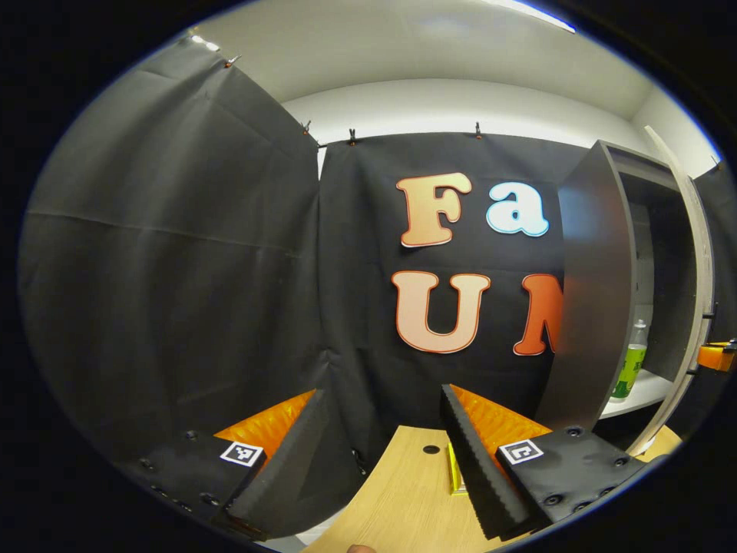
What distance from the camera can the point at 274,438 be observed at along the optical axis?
82mm

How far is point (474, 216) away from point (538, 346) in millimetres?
567

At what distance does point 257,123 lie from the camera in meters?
0.536

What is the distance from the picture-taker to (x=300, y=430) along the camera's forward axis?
0.302ft

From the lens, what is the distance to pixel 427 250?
2.738ft

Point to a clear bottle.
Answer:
[630,360]

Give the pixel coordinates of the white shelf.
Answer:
(647, 392)

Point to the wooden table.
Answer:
(406,499)

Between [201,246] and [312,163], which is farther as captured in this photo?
[312,163]

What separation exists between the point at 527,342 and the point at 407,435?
57.8 cm

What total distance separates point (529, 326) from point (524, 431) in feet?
2.518

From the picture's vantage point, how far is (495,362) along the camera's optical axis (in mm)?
713

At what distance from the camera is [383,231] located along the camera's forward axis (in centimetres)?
89.9

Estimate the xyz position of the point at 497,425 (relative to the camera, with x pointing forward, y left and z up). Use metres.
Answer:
(0.083, -0.060, -0.080)

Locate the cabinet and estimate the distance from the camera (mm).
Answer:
(586,308), 391 mm

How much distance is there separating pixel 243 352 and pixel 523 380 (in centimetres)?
88.2

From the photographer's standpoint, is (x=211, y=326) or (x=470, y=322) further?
(x=470, y=322)

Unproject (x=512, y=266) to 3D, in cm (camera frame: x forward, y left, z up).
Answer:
(72.0, -48.2, 3.9)

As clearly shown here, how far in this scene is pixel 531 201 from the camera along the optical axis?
2.357ft

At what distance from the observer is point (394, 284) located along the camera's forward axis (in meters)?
0.869

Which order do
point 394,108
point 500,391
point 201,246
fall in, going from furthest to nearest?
point 394,108 > point 500,391 > point 201,246
